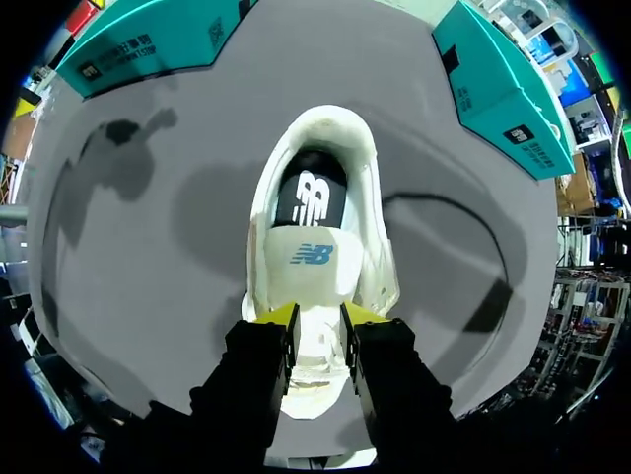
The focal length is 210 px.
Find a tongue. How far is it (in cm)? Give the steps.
Location: (314, 262)
Opposite edges: (314, 227), (314, 304)
Apparent size = 304 - 227 = 77 px
Real size ≈ 5.0 cm
Distance = focal length · real size / apparent size = 210 · 5.0 / 77 = 13.6 cm
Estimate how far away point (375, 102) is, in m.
0.24
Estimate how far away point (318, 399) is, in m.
0.14
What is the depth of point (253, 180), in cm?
20.9
